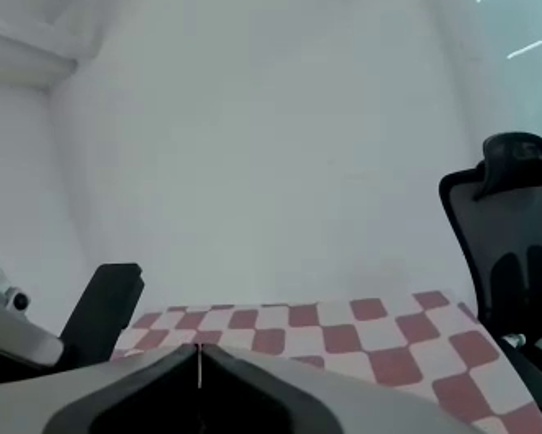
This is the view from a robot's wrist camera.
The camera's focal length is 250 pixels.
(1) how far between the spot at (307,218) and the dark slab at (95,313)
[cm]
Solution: approx. 99.6 cm
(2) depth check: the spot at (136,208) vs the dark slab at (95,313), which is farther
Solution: the spot at (136,208)
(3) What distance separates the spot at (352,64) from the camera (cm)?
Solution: approx. 95.2 cm
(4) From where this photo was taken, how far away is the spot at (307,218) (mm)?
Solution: approx. 1093 mm
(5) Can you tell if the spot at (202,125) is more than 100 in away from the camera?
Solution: nope
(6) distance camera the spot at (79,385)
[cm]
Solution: approx. 5.2 cm
